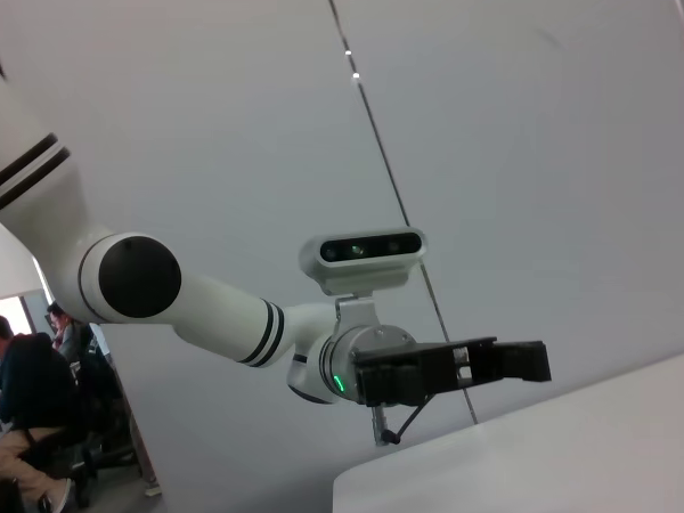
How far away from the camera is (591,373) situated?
86.9 cm

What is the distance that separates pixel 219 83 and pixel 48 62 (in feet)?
0.61

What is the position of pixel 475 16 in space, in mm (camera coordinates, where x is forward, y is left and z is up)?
(820, -159, 285)

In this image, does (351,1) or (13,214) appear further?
(351,1)

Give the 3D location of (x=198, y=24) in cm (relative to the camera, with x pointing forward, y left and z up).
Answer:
(78.4, 16.0, 26.1)

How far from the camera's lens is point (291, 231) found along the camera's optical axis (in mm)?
812

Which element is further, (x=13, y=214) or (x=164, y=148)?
(x=164, y=148)

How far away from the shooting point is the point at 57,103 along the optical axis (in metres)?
0.78

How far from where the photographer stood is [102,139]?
0.79 metres

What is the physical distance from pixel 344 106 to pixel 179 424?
425 millimetres

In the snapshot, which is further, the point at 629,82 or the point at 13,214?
the point at 629,82

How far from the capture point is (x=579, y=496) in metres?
0.59

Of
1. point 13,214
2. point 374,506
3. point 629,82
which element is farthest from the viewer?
point 629,82

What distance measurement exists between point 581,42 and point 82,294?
2.152ft

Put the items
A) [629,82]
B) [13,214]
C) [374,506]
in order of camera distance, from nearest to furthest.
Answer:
[13,214] < [374,506] < [629,82]

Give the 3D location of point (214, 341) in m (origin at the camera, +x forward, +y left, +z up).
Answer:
(0.534, 0.098, -0.065)

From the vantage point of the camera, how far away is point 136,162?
0.79 m

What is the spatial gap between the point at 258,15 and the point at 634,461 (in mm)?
605

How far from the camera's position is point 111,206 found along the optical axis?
794 millimetres

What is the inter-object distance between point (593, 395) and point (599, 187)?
0.25 meters

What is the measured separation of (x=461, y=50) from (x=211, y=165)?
32.5cm

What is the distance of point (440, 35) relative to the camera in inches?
32.17

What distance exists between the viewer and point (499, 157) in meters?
0.84
